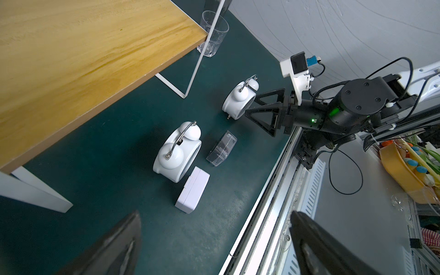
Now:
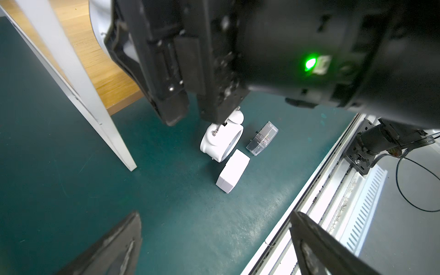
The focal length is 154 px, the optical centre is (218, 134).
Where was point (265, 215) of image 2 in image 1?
[228, 228]
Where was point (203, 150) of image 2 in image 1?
[157, 171]
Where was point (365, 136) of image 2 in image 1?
[309, 134]
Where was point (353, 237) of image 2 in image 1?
hidden
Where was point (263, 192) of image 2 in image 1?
[225, 203]
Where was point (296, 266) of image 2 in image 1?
[259, 270]
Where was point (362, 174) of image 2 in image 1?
[308, 169]
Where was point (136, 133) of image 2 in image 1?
[66, 159]
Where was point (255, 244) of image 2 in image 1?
[219, 260]
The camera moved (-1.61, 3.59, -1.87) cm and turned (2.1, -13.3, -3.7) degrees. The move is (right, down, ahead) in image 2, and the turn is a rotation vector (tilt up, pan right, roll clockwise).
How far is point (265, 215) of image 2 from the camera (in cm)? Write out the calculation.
Match in image 1: (228, 228)
Lens distortion: small, but non-square pixels can throw off triangulation
Depth ≈ 30.5 cm
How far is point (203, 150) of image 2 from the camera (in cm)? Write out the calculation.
Match in image 1: (157, 171)
Lens distortion: small
Corrected for the turn = (157, 171) rotated by (-2.1, 13.3, 3.7) degrees = (193, 172)
Shift in y = 172 - 150 = 22 px
Pixels from centre = 172 - 134 = 38 px
Depth = (focal length * move down - pixels from centre * move ahead) / shift = (154 * 3.59 - 38 * (-1.87)) / 22 = (552.86 - (-71.06)) / 22 = 623.92 / 22 = 28.4 cm
